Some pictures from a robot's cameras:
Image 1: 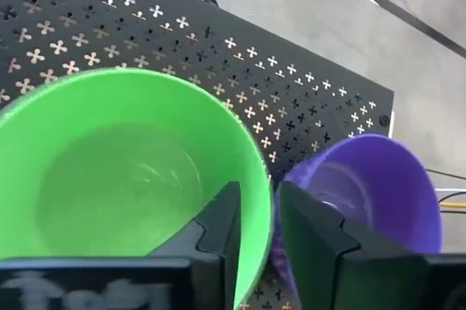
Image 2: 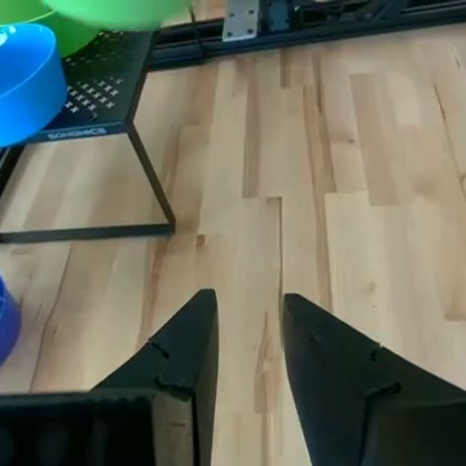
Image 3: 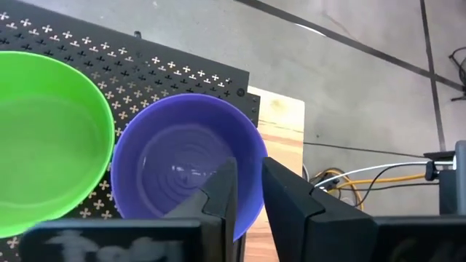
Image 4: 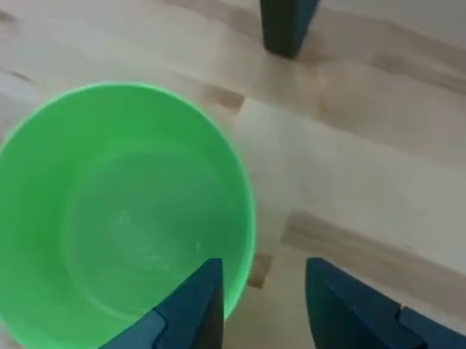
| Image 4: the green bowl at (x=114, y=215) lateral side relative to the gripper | left |
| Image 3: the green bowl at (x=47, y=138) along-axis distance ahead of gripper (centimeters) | 8.3 |
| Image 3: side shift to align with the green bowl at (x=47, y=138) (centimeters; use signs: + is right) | -16.2 |
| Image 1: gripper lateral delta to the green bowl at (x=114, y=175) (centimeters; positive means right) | -7.1 |
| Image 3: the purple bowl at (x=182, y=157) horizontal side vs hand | left |
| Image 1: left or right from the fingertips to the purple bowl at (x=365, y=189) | right |
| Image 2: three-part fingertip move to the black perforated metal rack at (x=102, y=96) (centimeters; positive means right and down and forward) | -10.6, -4.7, 27.2 |
